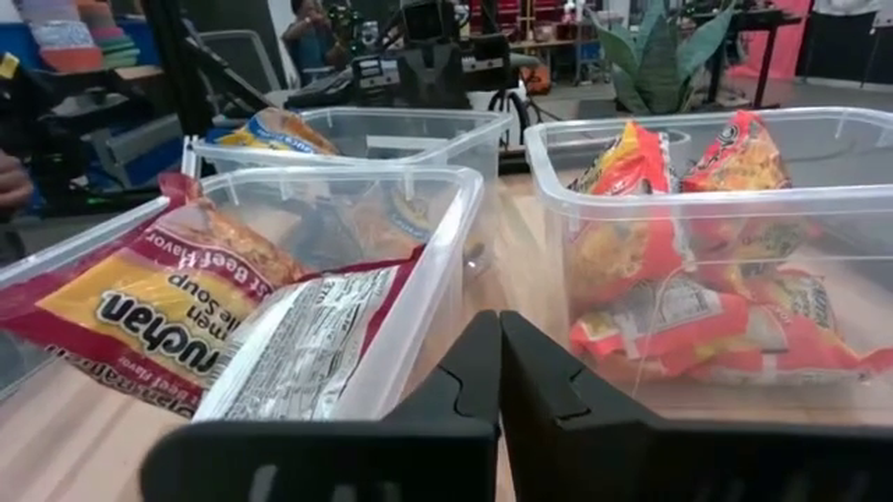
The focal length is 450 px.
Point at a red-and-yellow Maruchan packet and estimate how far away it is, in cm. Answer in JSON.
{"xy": [137, 311], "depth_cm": 18.8}
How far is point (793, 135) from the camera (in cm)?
35.0
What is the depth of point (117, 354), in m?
0.183
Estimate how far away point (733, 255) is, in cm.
23.0
